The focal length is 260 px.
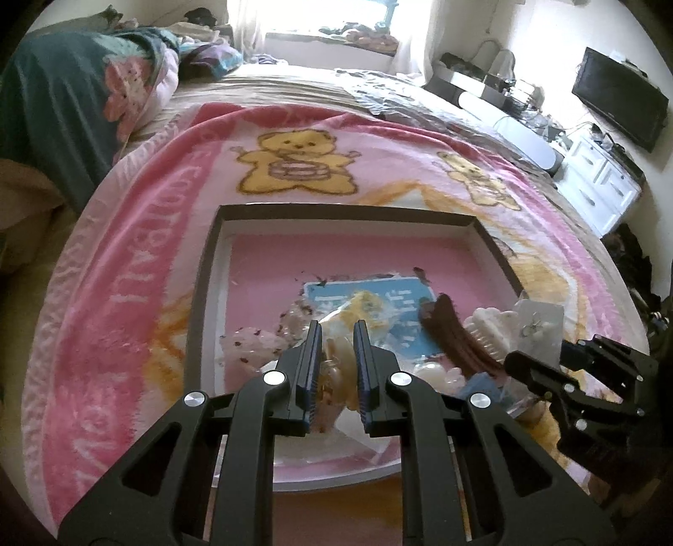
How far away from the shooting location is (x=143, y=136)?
37.8 centimetres

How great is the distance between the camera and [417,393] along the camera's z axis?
70 mm

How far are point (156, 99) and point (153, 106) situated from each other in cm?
1.6

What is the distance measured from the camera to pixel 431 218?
28.5 cm

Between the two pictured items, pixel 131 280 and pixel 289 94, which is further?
pixel 289 94

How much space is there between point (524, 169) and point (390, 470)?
0.982 meters

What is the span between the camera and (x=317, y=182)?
33.4 cm

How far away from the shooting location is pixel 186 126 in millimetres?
362

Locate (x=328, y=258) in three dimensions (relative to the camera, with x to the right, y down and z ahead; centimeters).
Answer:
(-0.7, -0.9, 25.0)

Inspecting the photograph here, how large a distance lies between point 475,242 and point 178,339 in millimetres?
336

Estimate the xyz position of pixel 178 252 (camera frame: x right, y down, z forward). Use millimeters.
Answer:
(-156, -16, 224)

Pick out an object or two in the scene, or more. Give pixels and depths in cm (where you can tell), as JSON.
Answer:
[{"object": "shallow box", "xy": [210, 269], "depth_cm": 19.1}, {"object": "beige ridged hair clip", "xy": [335, 370]}, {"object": "brown hair clip", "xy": [454, 332], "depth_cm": 20.5}, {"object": "dark screen", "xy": [618, 97]}, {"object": "white dresser", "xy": [597, 185]}, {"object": "blue card", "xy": [404, 303], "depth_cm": 22.8}]

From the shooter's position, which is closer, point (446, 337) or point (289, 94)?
point (446, 337)

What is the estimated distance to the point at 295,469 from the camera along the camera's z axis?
12.7 cm

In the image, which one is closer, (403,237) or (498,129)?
(403,237)

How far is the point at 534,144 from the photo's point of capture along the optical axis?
4.037ft

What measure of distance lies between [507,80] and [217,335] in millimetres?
2768

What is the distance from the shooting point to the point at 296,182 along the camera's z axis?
1.066ft
